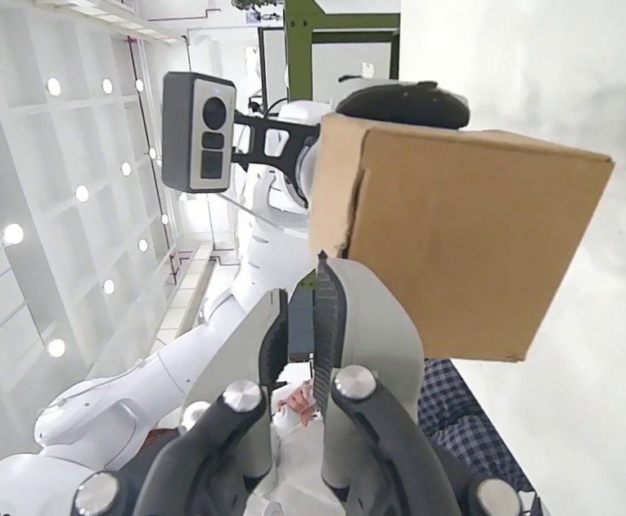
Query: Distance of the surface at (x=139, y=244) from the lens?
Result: 6.042 m.
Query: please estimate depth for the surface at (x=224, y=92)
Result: 0.235 m.
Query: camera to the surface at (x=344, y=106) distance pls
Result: 0.167 m.
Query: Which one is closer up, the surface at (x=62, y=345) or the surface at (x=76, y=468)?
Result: The surface at (x=76, y=468).
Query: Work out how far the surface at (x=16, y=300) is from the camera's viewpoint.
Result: 3.937 m.
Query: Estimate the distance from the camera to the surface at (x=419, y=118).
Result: 0.167 m.
